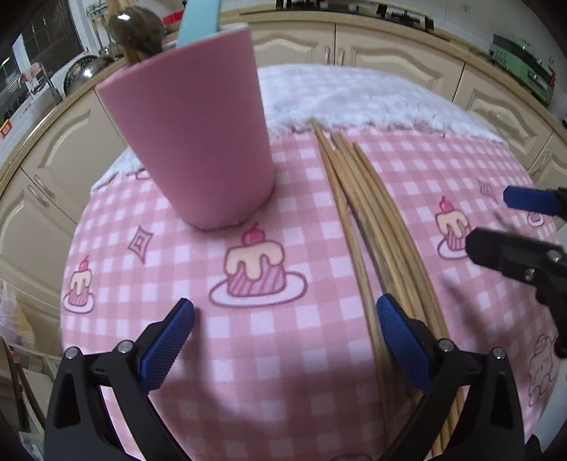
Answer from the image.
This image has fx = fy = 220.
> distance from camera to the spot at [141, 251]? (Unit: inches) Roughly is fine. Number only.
5
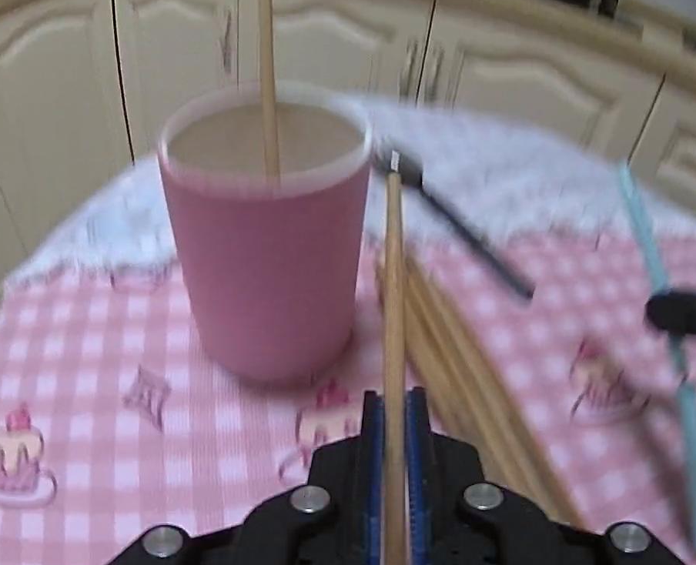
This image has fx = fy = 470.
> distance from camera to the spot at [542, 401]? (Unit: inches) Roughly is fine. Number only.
9
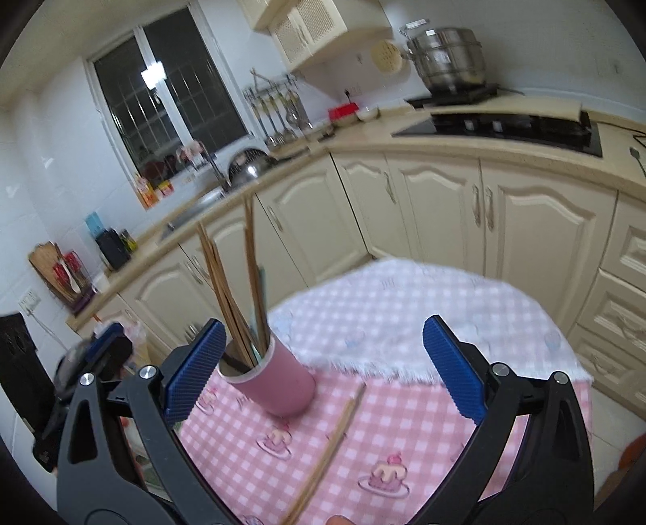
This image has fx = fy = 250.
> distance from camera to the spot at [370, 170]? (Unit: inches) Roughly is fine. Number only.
41
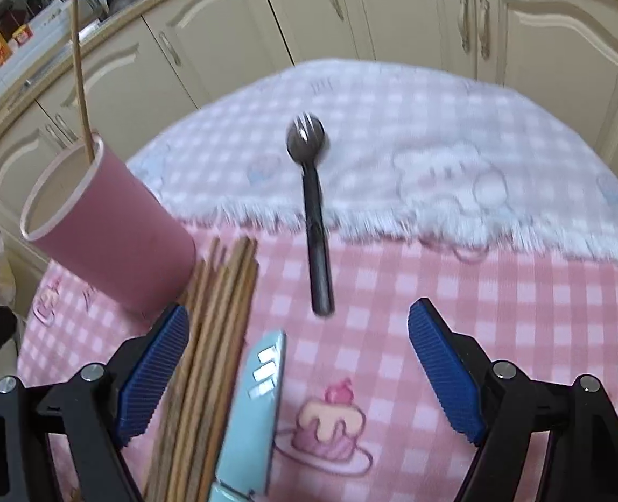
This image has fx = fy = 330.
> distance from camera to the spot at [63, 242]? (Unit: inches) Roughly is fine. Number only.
6
